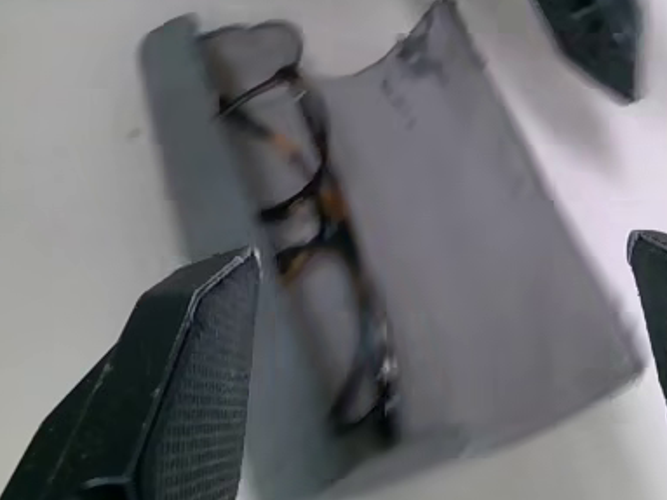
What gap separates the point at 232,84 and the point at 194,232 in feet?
0.21

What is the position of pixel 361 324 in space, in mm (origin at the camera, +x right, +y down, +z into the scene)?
(9, 23, 213)

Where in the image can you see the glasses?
(324,229)

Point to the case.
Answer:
(500, 256)

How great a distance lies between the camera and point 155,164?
0.23m

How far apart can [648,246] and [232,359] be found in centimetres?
6.0

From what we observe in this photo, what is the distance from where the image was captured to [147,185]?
22.3 centimetres

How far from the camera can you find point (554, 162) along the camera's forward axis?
0.27 meters

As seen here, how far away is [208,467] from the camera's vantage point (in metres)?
0.08

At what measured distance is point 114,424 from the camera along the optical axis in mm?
64

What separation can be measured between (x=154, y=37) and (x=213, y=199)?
0.07 metres

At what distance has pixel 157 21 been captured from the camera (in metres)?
0.26

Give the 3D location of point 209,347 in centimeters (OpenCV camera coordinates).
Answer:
(-1.4, 1.1, 7.9)

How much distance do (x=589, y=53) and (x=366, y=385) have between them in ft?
0.50

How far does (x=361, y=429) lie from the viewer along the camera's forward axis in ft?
0.63

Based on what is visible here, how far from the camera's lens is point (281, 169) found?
0.23 metres
